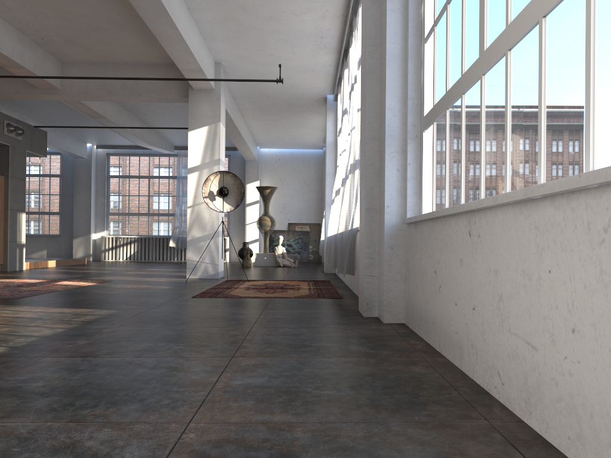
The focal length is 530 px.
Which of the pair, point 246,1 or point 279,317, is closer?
point 279,317

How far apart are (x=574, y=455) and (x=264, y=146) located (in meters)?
17.1

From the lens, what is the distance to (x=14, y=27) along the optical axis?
8198mm

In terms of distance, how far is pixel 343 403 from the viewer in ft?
7.12

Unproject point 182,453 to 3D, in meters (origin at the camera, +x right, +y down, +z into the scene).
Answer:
(-0.45, 0.66, 1.64)

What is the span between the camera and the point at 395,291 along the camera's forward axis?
14.5 ft

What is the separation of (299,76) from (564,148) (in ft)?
30.0

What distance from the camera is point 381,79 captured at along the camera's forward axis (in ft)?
15.4

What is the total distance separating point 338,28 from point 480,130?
19.6 ft

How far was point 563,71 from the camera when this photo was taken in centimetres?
193

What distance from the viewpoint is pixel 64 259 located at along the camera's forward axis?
14769 mm

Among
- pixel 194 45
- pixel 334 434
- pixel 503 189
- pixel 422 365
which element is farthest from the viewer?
pixel 194 45

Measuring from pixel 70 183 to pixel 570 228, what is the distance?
19.4 metres

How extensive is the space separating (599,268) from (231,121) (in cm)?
1149

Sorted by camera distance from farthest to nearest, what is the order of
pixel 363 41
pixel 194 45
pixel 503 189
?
pixel 194 45
pixel 363 41
pixel 503 189

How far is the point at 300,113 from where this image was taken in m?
13.4

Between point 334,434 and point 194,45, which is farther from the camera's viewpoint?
point 194,45

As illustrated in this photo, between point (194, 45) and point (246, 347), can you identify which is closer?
point (246, 347)

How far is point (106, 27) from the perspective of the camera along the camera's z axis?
8.16 meters

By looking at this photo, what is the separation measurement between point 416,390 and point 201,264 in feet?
25.6

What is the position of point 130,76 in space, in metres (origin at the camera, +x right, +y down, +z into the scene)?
(-3.66, -3.06, 9.82)

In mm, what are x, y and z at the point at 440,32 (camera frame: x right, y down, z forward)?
(798, -1485, 3769)

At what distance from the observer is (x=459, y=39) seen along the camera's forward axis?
3286mm
